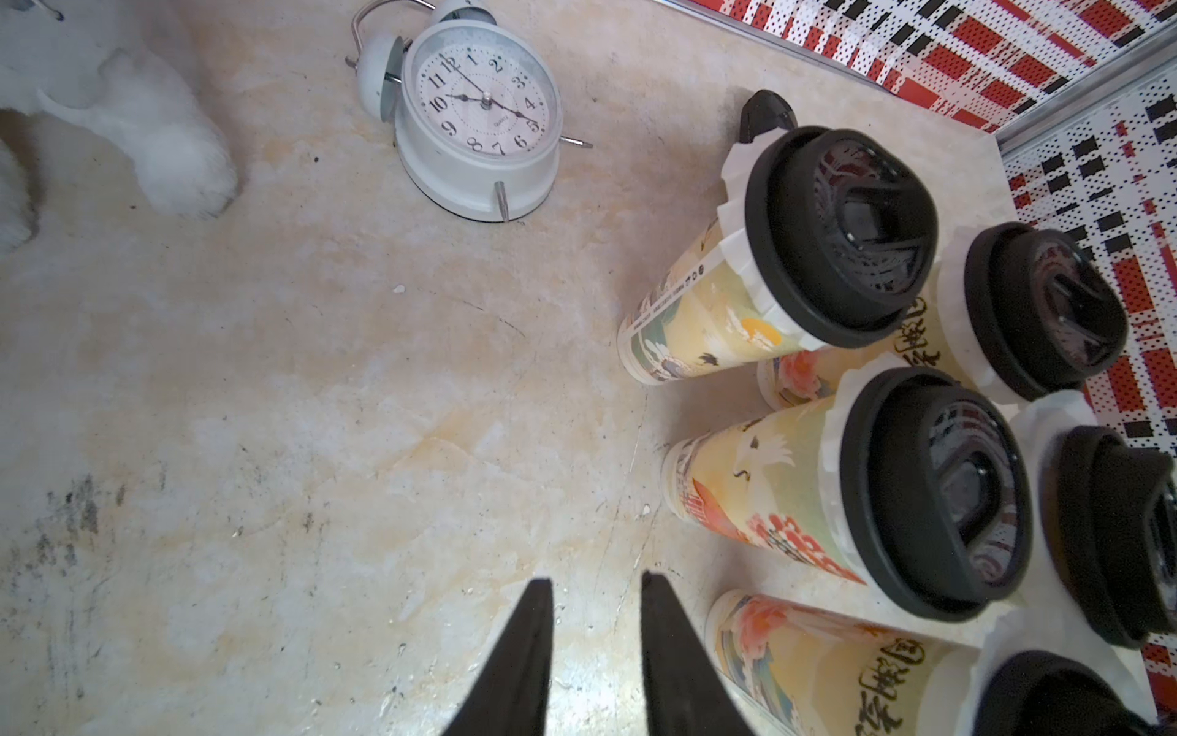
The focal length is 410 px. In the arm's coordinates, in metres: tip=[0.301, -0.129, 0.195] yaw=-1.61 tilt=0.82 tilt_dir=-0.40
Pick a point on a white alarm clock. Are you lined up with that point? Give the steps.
White alarm clock: pixel (463, 90)
Spot straight below the gripper: (492, 531)
Gap right in the picture ≈ -0.041 m
Gap up in the picture ≈ 0.261 m
Picture right, in the arm's axes = (cos(yaw), sin(yaw)) = (cos(-1.61), sin(-1.61)) = (-0.039, -0.999)
Picture up, in the arm's axes = (-sin(yaw), cos(yaw)) = (0.999, -0.039)
Move = gap right · picture right + gap up · picture up = -0.041 · (-0.039, -0.999) + 0.261 · (0.999, -0.039) = (0.262, 0.031) m
Goal = tip + move = (0.301, -0.129) + (0.262, 0.031) = (0.563, -0.098) m
Length of the move = √(0.262² + 0.031²) = 0.264 m
Lined up (within 0.02 m)? 0.264 ≥ 0.02, so no
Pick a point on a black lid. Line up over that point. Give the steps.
Black lid: pixel (933, 473)
Spot straight below the gripper: (492, 531)
Gap right in the picture ≈ 0.117 m
Gap up in the picture ≈ 0.027 m
Picture right, in the arm's axes = (cos(yaw), sin(yaw)) = (cos(-1.61), sin(-1.61)) = (-0.039, -0.999)
Picture up, in the arm's axes = (-sin(yaw), cos(yaw)) = (0.999, -0.039)
Move = gap right · picture right + gap up · picture up = 0.117 · (-0.039, -0.999) + 0.027 · (0.999, -0.039) = (0.022, -0.118) m
Goal = tip + move = (0.301, -0.129) + (0.022, -0.118) = (0.323, -0.247) m
Length of the move = √(0.022² + (-0.118)²) = 0.120 m
Already lined up (within 0.02 m)? 0.120 ≥ 0.02, so no
